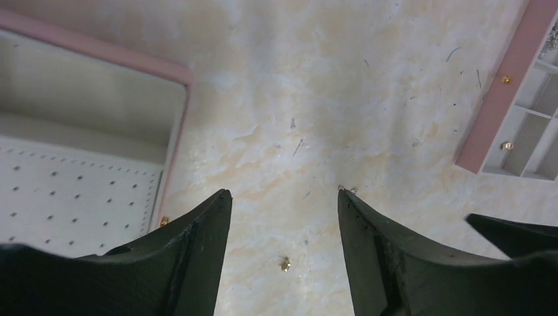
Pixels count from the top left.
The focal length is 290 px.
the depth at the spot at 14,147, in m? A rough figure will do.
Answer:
~0.14 m
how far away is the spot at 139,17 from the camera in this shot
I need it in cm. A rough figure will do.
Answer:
~20 cm
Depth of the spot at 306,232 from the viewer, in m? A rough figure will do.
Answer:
~0.33 m
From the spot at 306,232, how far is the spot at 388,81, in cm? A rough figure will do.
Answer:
~18 cm
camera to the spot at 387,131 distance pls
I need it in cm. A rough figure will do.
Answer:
~31 cm
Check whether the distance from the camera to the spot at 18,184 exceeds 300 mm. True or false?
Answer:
false
